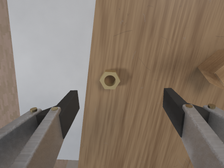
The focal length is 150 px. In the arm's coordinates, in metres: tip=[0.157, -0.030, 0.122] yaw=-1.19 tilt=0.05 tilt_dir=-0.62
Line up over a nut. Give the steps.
Nut: pixel (107, 84)
Where the gripper would land: (117, 78)
Gap right in the image ≈ -0.015 m
Gap up in the image ≈ -0.010 m
Image right, in the arm's axes = (cos(yaw), sin(yaw)) = (cos(-1.19), sin(-1.19)) = (0.372, -0.928)
Image up, in the arm's axes = (-sin(yaw), cos(yaw)) = (0.928, 0.372)
Move = gap right * image right + gap up * image up = -0.015 * (0.372, -0.928) + (-0.010) * (0.928, 0.372) = (-0.015, 0.010) m
Goal = tip + move = (0.157, -0.030) + (-0.015, 0.010) = (0.142, -0.020) m
Length of the move = sqrt((-0.015)^2 + 0.010^2) = 0.018 m
Already lined up (within 0.02 m)? 0.018 < 0.02, so yes
